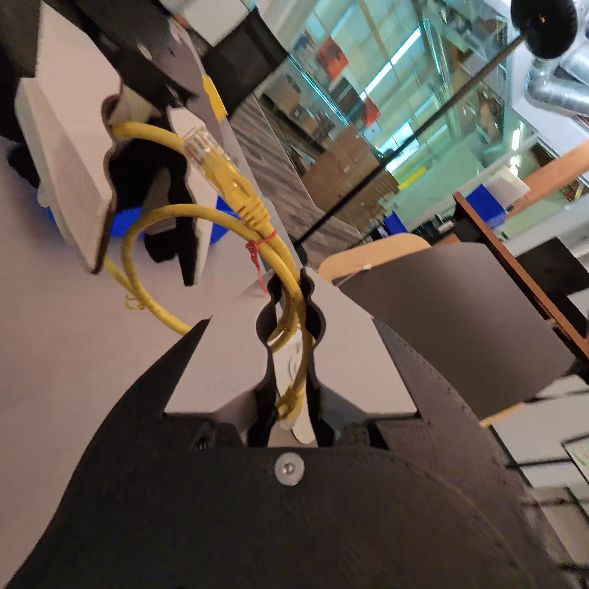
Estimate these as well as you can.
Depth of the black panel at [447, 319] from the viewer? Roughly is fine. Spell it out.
Forty-three centimetres.
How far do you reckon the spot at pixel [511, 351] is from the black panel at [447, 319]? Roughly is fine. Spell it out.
Eleven centimetres.
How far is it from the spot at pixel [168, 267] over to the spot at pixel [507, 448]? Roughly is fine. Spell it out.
Five hundred two centimetres.
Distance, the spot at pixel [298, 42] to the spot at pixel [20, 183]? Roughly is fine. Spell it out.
Five hundred fifty-six centimetres.
